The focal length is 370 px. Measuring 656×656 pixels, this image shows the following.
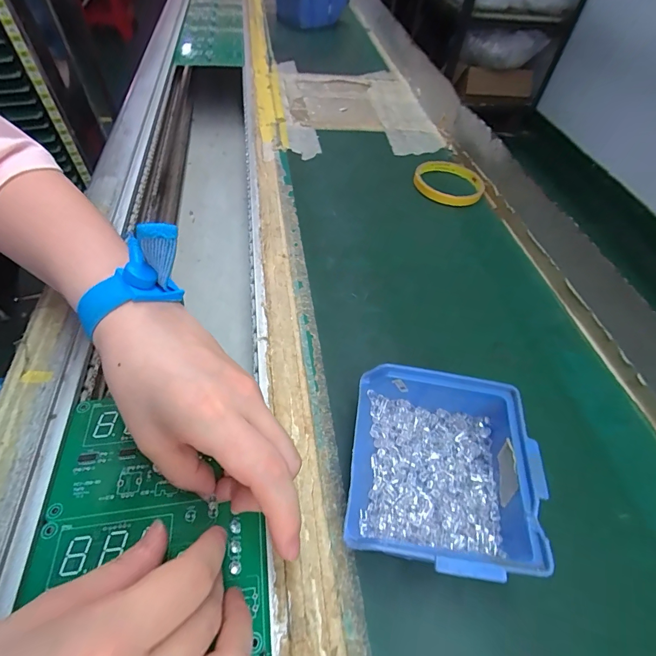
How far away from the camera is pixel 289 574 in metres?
0.199

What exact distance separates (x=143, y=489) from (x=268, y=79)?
0.673 metres

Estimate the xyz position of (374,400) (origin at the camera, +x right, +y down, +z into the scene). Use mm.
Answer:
(30, 47, 241)

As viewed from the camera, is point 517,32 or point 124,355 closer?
point 124,355

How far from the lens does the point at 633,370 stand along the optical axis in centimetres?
28.1

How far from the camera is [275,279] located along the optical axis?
334 millimetres

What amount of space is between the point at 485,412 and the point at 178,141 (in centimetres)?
66.2

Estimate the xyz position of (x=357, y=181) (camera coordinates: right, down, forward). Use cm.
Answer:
(3.6, -18.0, 45.5)

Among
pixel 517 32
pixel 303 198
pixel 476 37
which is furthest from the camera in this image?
pixel 476 37

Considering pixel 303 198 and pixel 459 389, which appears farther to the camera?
pixel 303 198

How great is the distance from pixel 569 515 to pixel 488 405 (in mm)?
83

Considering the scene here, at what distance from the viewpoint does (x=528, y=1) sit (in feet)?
5.620

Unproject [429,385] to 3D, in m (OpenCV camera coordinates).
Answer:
(0.063, 0.036, 0.232)

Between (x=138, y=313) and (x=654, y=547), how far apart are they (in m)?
0.322

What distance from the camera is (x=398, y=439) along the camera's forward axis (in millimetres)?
235

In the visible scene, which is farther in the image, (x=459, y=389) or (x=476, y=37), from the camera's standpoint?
(x=476, y=37)

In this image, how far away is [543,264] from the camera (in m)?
0.364

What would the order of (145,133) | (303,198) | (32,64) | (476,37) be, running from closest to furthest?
(303,198)
(145,133)
(32,64)
(476,37)

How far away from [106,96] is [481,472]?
1.324m

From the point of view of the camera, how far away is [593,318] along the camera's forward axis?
12.31 inches

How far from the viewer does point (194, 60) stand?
706mm

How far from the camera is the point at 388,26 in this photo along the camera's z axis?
2.759 ft

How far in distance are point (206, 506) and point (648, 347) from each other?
0.322 metres
